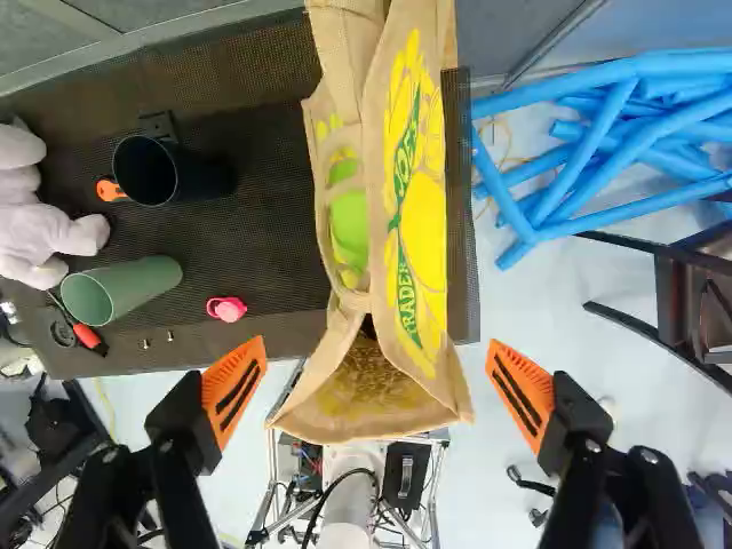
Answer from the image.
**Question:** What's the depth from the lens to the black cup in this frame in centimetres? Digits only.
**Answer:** 40

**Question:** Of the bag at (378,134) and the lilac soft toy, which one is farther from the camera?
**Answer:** lilac soft toy

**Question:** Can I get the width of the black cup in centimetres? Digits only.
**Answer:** 7

